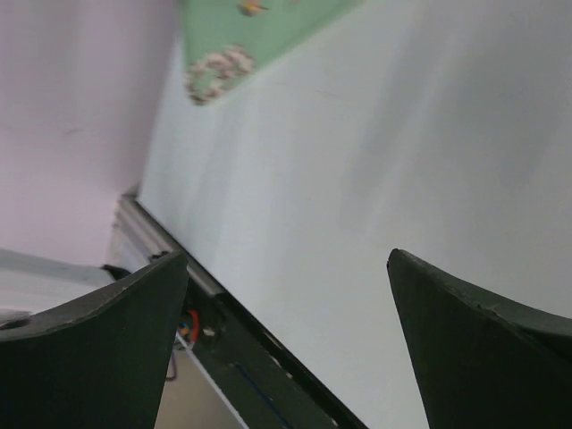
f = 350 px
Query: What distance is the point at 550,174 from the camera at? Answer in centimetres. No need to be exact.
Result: 27 centimetres
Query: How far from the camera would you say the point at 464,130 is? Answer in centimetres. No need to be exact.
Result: 31 centimetres
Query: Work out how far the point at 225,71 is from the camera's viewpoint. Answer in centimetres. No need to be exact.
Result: 52 centimetres
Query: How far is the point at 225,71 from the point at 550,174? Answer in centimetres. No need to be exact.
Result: 44 centimetres
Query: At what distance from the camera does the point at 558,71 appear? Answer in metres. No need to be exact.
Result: 0.27 metres
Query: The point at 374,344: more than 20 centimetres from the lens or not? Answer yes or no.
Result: yes
